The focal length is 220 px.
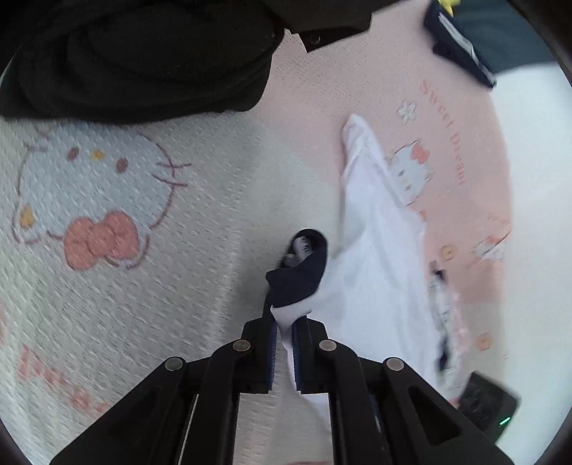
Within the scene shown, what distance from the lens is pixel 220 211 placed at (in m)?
0.160

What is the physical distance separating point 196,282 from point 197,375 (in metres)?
0.074

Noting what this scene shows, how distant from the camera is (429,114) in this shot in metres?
0.358

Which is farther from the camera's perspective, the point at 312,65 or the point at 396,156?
the point at 396,156

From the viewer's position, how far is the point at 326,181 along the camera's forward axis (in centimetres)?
28.0

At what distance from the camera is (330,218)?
256 millimetres

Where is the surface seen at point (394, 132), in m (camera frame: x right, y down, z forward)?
(0.242, -0.237, 0.392)

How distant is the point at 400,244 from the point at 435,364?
27.3cm

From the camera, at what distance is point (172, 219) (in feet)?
0.429

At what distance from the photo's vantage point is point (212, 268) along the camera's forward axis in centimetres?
14.0

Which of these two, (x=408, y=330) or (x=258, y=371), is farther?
(x=408, y=330)

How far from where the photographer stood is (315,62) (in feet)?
1.003

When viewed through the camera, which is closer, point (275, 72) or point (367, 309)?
point (367, 309)

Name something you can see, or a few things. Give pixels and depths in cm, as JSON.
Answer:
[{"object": "pink cartoon-cat blanket", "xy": [107, 286], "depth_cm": 8.9}]

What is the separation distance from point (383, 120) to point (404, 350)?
43.3 cm

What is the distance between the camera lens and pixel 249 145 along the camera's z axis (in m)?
0.207

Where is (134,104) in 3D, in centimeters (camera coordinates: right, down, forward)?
(-9.9, -9.0, 9.8)

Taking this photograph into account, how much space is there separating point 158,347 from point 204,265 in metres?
0.061
